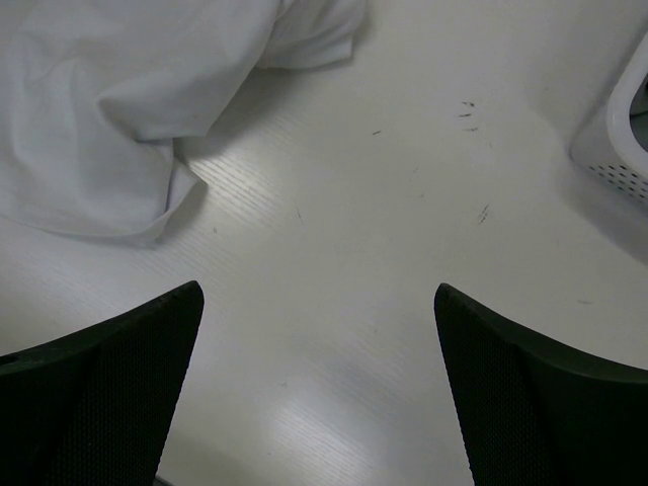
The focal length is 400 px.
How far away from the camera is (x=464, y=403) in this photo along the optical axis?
4.51 inches

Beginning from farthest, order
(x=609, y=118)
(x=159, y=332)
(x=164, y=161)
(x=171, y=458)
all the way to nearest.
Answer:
(x=171, y=458), (x=164, y=161), (x=609, y=118), (x=159, y=332)

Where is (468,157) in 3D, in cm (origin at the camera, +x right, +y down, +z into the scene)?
(11.9, -7.3, 34.8)

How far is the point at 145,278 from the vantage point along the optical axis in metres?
0.33

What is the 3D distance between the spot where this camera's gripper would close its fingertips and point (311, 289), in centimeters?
19.0

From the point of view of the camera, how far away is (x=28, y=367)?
0.233 feet

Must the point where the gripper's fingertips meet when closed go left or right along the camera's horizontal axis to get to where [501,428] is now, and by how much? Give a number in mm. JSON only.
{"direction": "right", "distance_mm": 44}

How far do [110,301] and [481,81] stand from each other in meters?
0.37

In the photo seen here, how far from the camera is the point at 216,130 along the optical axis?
33.5 cm

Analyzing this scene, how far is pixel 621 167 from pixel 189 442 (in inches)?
15.91

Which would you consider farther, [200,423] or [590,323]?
[590,323]

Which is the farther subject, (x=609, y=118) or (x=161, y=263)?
(x=161, y=263)

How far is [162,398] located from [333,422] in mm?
252

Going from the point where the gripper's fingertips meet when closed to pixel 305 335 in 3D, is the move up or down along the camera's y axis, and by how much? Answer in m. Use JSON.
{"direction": "down", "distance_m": 0.061}

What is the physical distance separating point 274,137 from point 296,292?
133 millimetres

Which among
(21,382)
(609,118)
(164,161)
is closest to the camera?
(21,382)

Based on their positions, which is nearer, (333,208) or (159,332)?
(159,332)

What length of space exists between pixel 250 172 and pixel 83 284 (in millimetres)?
166

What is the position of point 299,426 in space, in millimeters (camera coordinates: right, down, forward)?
(-29, 157, 334)

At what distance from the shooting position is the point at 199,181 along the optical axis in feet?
1.09

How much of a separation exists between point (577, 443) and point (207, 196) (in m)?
0.32

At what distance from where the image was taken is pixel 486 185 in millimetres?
349

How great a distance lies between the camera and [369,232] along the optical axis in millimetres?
341

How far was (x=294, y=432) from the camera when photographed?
33.3cm

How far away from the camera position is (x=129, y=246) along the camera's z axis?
12.92 inches

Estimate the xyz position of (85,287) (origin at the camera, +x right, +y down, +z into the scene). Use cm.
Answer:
(-20.5, 3.9, 32.5)

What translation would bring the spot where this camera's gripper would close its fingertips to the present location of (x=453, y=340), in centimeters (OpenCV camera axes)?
(4.3, 1.2, -2.5)
